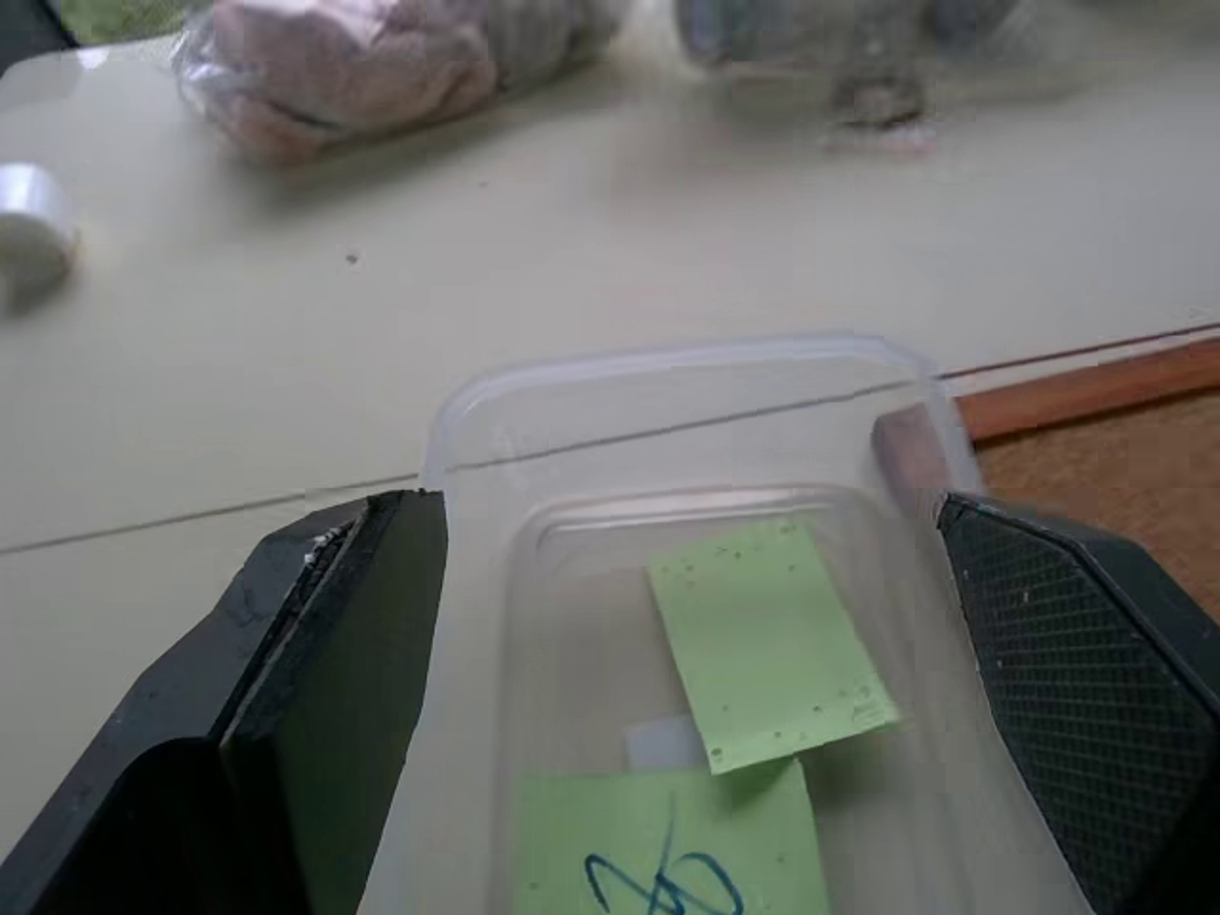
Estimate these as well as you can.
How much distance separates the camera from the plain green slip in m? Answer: 0.205
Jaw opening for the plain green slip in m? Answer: 0.049
